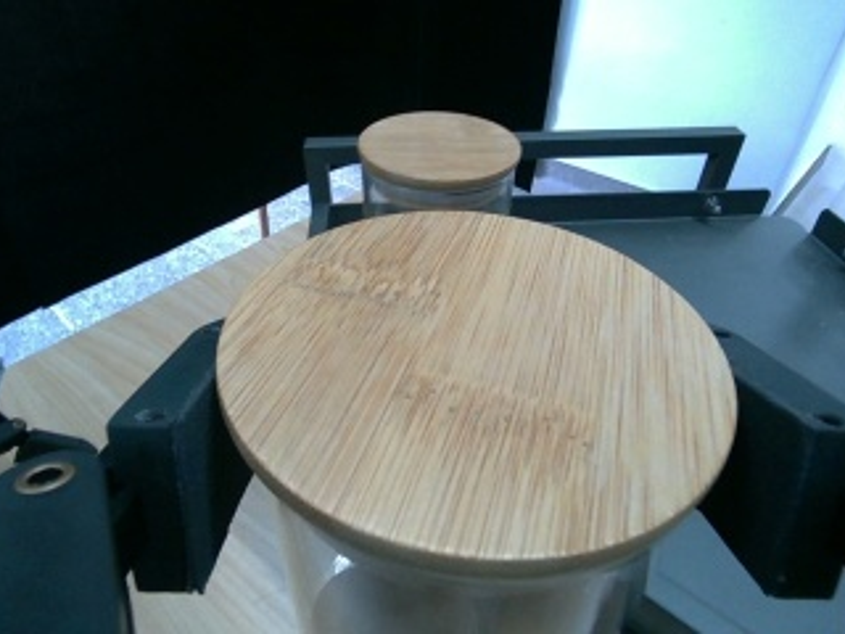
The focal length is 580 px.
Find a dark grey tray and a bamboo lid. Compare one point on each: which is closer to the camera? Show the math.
Dark grey tray: pixel (769, 289), depth ≈ 27.4 cm
Bamboo lid: pixel (479, 397), depth ≈ 6.7 cm
Comparison: 6.7 < 27.4
Answer: bamboo lid
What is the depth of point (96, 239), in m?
1.081
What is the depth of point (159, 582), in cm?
7.2
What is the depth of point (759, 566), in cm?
7.3
